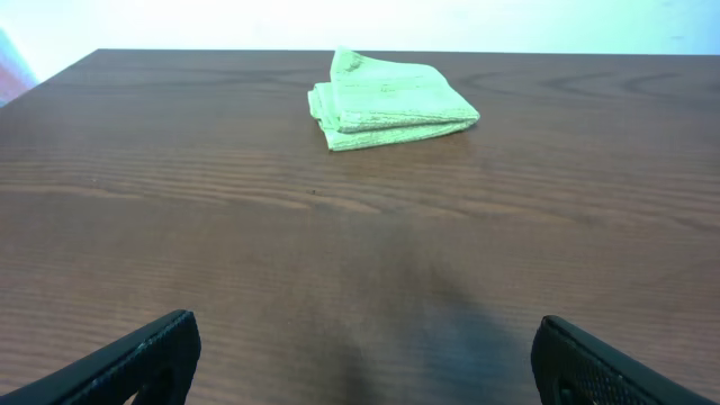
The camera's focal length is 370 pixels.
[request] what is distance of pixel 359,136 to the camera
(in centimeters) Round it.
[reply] 37 centimeters.
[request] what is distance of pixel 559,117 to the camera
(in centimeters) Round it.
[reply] 41 centimeters.
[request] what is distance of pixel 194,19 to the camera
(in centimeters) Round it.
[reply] 59 centimeters.
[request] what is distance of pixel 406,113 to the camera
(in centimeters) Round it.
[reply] 36 centimeters.
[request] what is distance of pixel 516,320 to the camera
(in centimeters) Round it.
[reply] 24 centimeters.
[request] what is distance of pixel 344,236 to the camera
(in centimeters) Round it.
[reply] 29 centimeters.
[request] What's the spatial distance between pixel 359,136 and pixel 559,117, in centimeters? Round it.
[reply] 23 centimeters.
